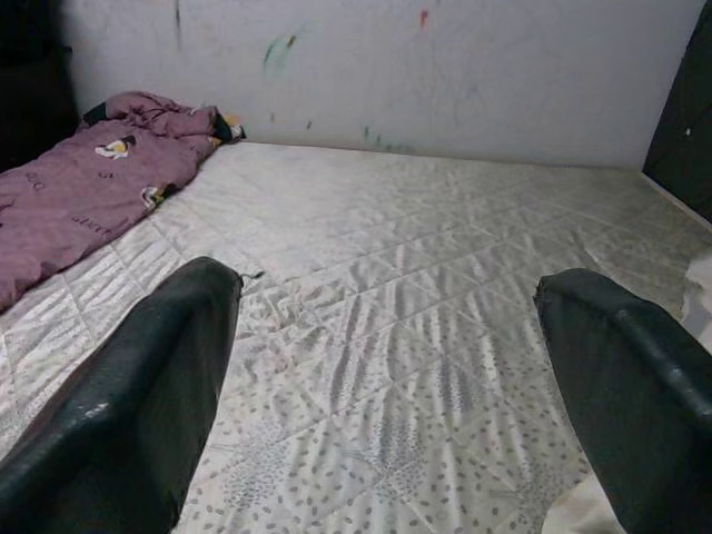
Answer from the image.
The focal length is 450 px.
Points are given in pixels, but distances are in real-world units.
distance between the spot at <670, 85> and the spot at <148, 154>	141 centimeters
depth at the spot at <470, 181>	121 centimeters
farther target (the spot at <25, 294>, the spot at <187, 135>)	the spot at <187, 135>
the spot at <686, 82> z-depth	115 centimeters
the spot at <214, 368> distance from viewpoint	9 centimeters
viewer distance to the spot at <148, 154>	121 centimeters
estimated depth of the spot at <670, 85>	121 centimeters
